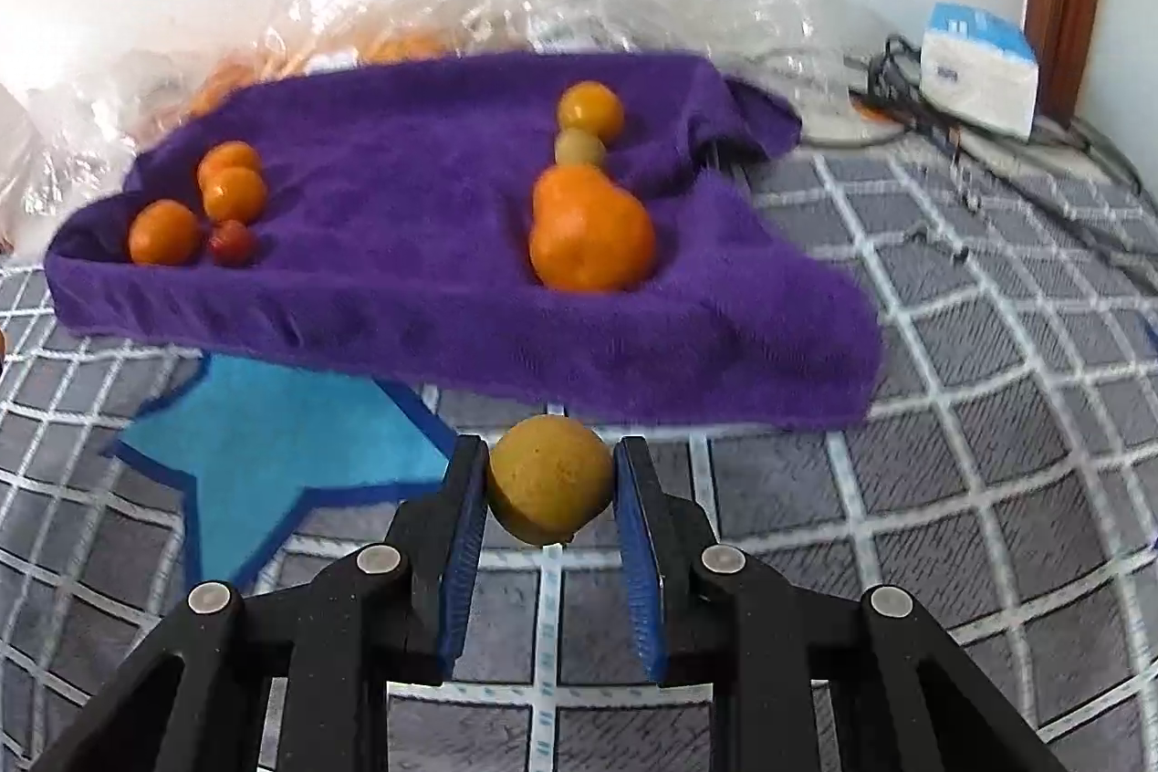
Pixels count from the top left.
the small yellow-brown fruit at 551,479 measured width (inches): 1.0
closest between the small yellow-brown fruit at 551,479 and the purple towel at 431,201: small yellow-brown fruit
